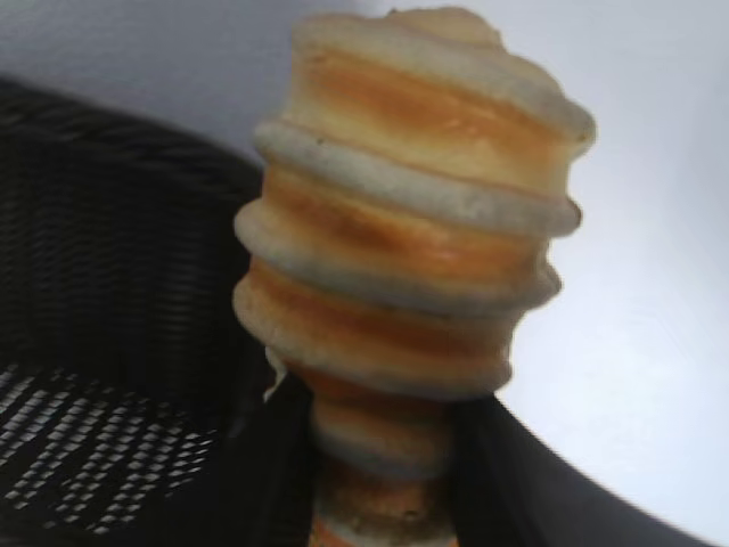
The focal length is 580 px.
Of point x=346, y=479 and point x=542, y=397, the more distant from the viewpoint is point x=542, y=397.
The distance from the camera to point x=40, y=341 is 11 in.
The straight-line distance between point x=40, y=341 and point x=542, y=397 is 10 in.
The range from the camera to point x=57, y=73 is 11 in.
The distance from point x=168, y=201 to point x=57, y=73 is 3 in.
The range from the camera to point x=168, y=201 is 11 in.
